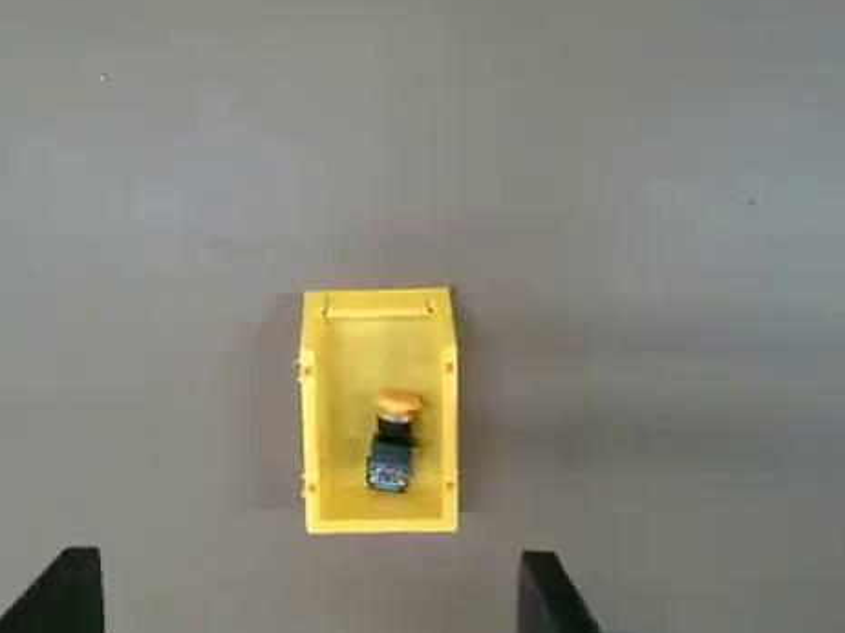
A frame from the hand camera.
Counting only the direction the gripper points, the small yellow plastic bin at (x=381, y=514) is ahead of the jaw tips by 38.4cm.
In the gripper's forward direction, the gap from the tips to the tiny orange-topped dark bottle measures 41.9cm.
Measured against the claw, the tiny orange-topped dark bottle lies right.
Taken left-right from the claw, the small yellow plastic bin is located 2.4cm right.
